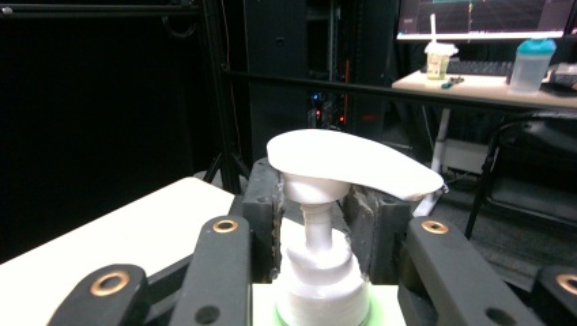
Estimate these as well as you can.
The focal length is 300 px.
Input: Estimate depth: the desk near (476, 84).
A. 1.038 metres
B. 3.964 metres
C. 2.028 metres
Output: A
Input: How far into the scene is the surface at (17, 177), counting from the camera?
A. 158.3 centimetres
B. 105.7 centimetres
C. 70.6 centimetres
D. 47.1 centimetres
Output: B
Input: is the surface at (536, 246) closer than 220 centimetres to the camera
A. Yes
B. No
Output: A
